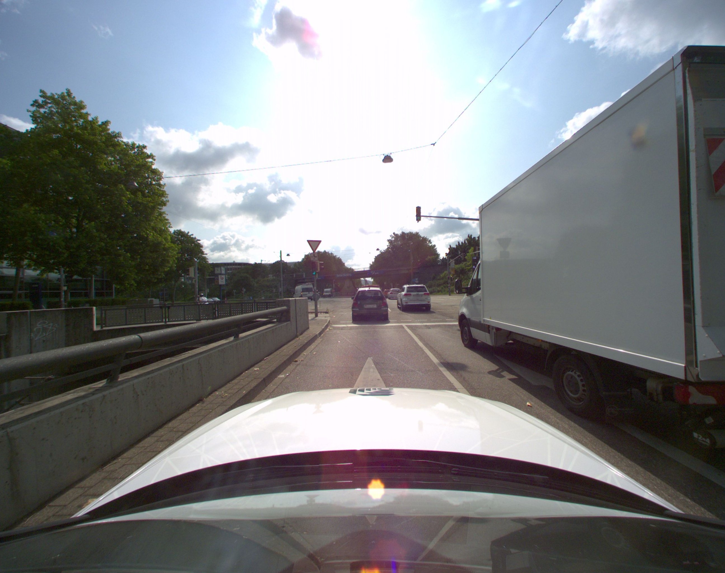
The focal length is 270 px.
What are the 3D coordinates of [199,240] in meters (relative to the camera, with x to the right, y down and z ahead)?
(-35.74, -9.35, 57.55)

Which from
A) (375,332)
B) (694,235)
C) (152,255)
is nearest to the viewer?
(694,235)

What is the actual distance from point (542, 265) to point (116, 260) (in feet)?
91.3

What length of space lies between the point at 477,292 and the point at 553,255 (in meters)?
2.38

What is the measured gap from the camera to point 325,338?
26.3 feet

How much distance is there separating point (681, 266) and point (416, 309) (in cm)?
1593

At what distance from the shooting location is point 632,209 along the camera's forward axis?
2352mm

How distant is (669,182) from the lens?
7.32 ft

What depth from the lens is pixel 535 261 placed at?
141 inches

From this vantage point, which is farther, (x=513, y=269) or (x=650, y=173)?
(x=513, y=269)

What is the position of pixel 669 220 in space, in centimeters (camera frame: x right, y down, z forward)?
(259, -54, 233)

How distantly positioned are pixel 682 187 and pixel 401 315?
40.2ft

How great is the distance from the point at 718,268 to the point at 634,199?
88cm

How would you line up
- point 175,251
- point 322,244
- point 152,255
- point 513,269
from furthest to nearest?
point 175,251, point 152,255, point 322,244, point 513,269

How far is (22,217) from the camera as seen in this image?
1754 centimetres

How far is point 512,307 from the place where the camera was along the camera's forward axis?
13.8 feet

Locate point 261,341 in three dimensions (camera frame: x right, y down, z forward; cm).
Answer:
(-208, 109, 534)

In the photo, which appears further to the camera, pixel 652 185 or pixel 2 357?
pixel 2 357

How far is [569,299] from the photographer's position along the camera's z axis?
3.00m

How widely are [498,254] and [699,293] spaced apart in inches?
97.8

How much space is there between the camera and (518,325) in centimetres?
403

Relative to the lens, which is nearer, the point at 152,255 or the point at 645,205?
the point at 645,205

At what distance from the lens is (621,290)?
93.2 inches
